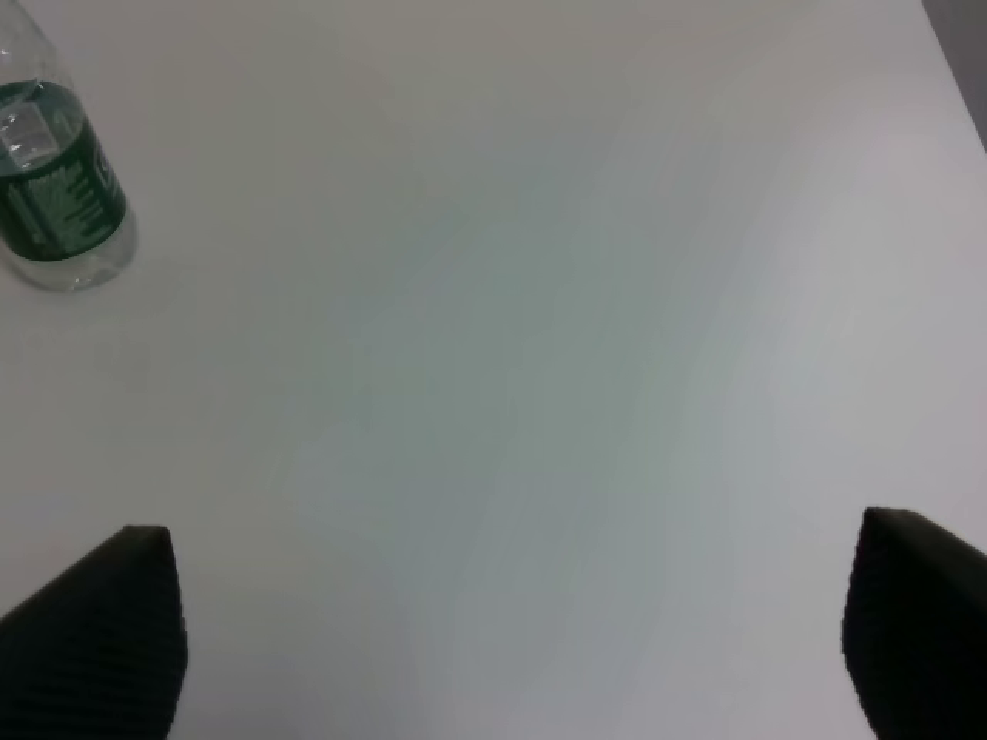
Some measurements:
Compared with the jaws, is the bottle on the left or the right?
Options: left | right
left
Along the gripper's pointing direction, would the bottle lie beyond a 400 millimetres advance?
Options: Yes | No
No
